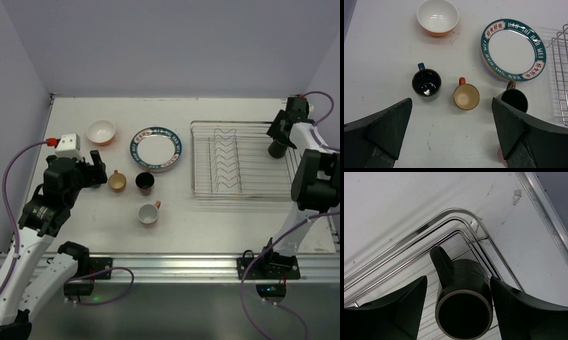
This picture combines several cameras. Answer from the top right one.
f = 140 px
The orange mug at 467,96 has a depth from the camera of 14.5 inches.
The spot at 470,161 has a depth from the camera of 13.4 inches.
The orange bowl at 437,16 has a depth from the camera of 16.1 inches.
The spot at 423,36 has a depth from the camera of 16.2 inches.
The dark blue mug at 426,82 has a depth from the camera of 14.2 inches.
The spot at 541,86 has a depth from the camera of 16.5 inches.
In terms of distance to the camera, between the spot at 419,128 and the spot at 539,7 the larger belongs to the spot at 539,7.
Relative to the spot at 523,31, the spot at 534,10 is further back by 3.2 inches.
